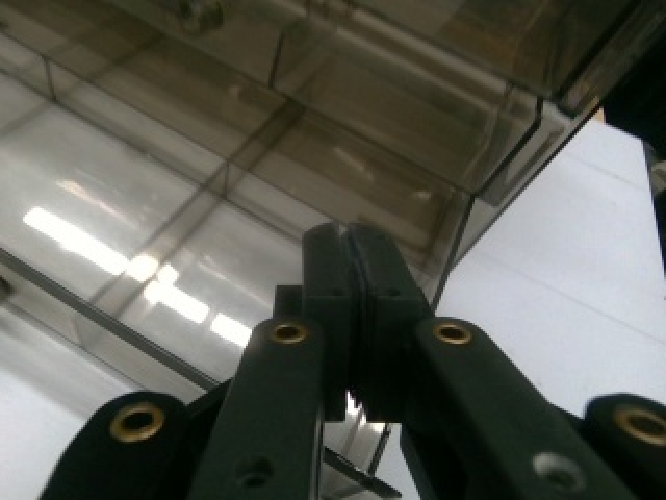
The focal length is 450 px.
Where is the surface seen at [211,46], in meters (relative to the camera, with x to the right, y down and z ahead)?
(-0.038, -0.063, 0.138)

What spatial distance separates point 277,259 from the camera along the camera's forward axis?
151 mm

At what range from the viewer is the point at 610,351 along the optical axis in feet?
0.570

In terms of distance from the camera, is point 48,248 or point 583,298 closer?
point 48,248

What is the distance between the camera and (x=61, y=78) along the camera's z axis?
0.551 feet

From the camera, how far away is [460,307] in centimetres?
16.3

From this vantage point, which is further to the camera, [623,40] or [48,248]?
[48,248]

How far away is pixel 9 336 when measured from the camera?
0.362 feet

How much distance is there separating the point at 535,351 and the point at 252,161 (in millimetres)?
124

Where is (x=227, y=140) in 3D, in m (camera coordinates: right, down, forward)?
(-0.041, -0.043, 0.174)

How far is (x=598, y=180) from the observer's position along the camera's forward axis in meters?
0.243

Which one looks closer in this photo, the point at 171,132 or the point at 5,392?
the point at 5,392

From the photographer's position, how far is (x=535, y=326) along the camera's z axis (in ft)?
0.556

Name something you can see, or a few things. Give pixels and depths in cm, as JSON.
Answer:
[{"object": "box", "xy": [182, 157], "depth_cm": 16.4}]

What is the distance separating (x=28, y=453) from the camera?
0.320 ft

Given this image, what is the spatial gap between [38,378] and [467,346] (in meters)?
0.102

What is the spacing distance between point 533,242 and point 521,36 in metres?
0.108

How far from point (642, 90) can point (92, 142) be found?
6.301 ft
